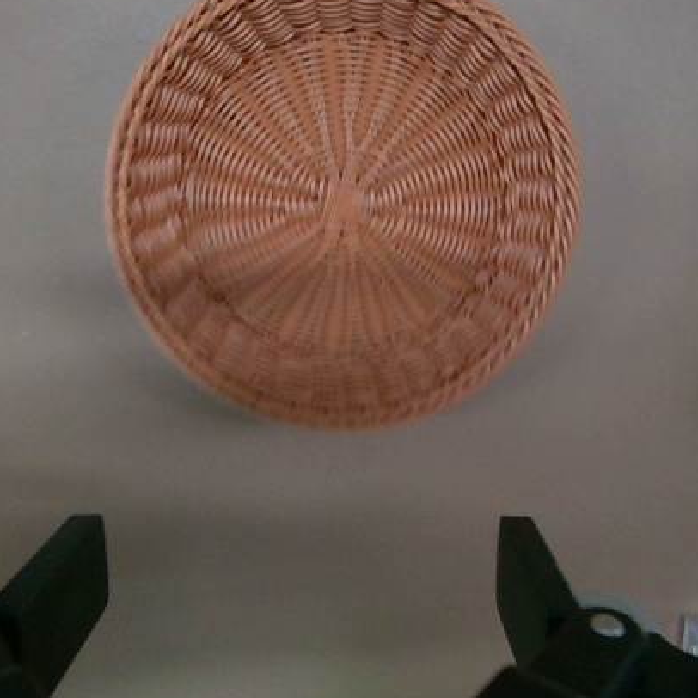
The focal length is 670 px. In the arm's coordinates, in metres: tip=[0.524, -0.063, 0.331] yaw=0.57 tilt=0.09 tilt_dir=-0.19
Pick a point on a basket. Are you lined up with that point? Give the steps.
Basket: at (344, 195)
Going straight down, the gripper lands at: (309, 287)
Error right in the image ~ 0.025 m
Error up in the image ~ 0.063 m
Image right, in the arm's axes = (cos(yaw), sin(yaw)) = (cos(0.57), sin(0.57)) = (0.842, 0.540)
Image up, in the arm's axes = (-sin(yaw), cos(yaw)) = (-0.540, 0.842)
Move = error right * image right + error up * image up = 0.025 * (0.842, 0.540) + 0.063 * (-0.540, 0.842) = (-0.013, 0.067) m
Target = tip + move = (0.524, -0.063) + (-0.013, 0.067) = (0.511, 0.004) m
Distance to move = sqrt((-0.013)**2 + 0.067**2) = 0.068 m
Lined up (within 0.02 m)? 0.068 >= 0.02, so no
